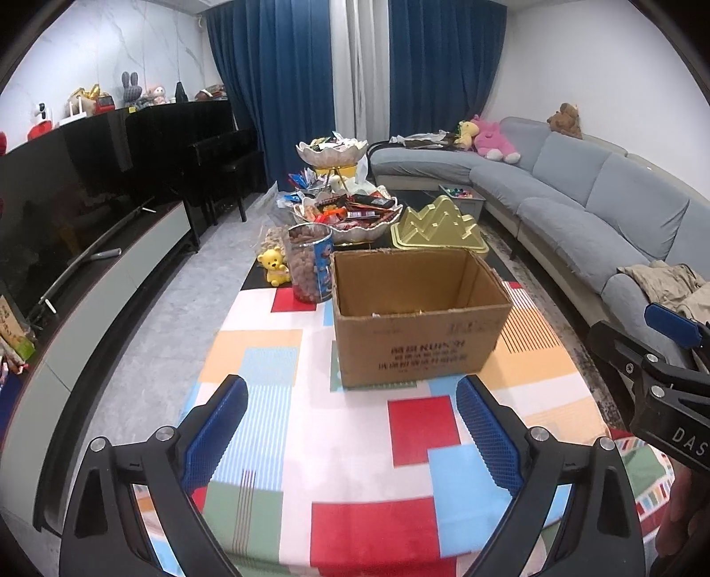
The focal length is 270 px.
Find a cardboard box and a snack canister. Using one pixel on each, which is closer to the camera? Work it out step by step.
Cardboard box: pixel (403, 335), depth ≈ 32.8 cm
Snack canister: pixel (309, 247), depth ≈ 48.4 cm
Depths: 32.8 < 48.4
Closer: cardboard box
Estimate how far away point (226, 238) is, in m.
1.831
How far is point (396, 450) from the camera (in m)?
0.324
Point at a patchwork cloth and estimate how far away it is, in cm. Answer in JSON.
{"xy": [329, 480], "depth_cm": 29.5}
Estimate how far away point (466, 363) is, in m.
0.386
